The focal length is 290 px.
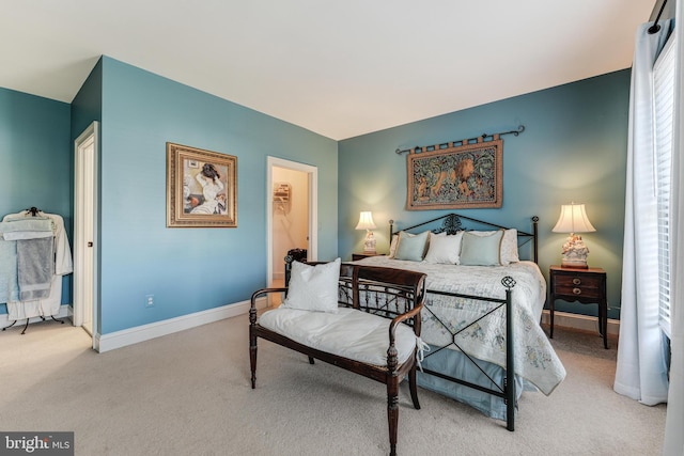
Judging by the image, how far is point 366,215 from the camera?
4.61m

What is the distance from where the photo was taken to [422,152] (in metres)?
4.26

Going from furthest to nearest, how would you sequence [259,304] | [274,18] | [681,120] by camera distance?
1. [259,304]
2. [274,18]
3. [681,120]

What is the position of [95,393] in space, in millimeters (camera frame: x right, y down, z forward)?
(-1715, 1153, 2002)

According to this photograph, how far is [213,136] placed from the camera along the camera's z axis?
11.4 ft

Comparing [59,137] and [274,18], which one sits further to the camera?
[59,137]

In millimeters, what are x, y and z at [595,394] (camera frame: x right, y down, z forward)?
(1731, 1137, 1961)

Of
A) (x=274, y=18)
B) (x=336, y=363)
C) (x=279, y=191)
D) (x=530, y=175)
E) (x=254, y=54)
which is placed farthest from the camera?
(x=279, y=191)

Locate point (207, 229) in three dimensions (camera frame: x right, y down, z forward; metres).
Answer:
(-1.61, 0.01, 3.45)

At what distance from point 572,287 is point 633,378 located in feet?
3.37

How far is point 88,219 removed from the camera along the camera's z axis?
132 inches

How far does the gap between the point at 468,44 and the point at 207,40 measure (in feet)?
7.38

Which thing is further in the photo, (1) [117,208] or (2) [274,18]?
(1) [117,208]

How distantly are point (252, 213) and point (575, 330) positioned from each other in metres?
4.06

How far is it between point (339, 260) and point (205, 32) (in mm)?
2157

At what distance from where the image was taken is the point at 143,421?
1.72m

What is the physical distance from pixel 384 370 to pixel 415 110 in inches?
138

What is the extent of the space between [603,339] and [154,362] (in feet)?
13.3

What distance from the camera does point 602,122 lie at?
304 cm

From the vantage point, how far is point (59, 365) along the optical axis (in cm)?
240

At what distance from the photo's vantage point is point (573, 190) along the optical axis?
10.5 feet

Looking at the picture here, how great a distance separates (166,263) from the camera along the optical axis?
3.09 m
